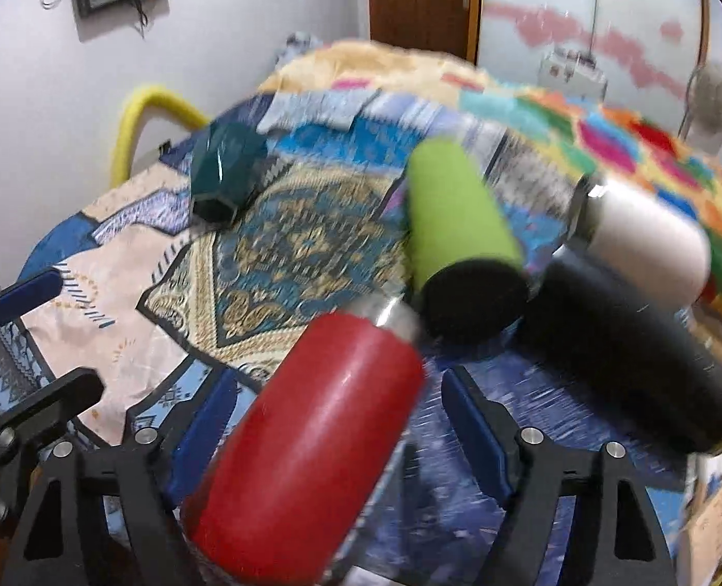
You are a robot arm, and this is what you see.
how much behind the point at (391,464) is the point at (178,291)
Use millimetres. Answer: 65 mm
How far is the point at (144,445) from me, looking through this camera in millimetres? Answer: 60 mm
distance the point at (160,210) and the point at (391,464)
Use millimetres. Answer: 497 mm
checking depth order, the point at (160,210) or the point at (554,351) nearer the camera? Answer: The point at (554,351)
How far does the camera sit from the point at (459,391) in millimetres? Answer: 98 mm
